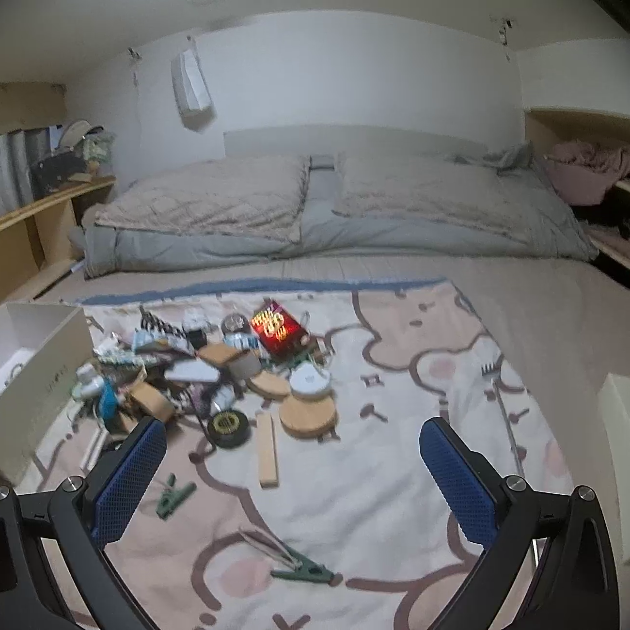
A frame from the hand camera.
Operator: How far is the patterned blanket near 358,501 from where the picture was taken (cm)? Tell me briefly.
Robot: Approximately 24.6 cm.
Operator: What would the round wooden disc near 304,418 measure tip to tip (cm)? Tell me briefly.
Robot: Best guess, 6.5 cm.
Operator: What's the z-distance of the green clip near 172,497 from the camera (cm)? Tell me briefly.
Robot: Roughly 24.7 cm.
